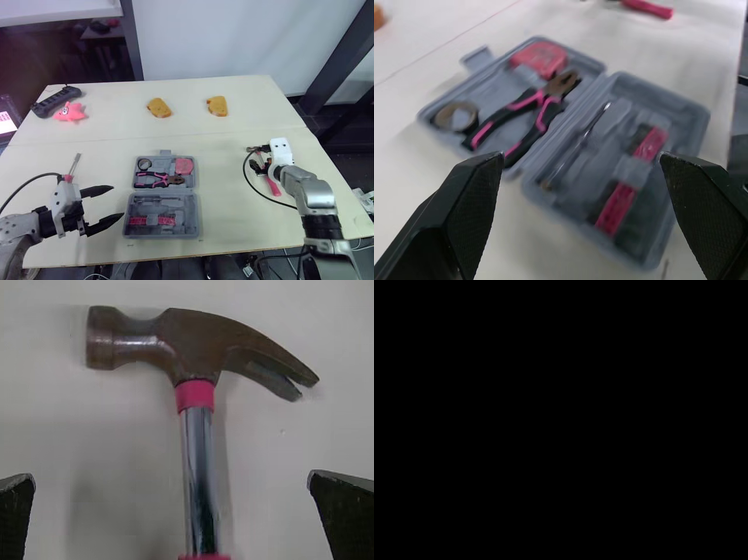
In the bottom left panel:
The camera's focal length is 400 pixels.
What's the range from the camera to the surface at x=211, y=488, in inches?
It's 4.8 in away.
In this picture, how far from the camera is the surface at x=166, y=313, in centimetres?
About 13.9 cm from the camera.
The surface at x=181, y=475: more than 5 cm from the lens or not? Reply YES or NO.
YES
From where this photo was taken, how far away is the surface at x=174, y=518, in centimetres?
Depth: 12.0 cm.
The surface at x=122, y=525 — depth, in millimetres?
Its depth is about 116 mm.
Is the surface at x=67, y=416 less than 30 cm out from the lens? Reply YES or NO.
YES
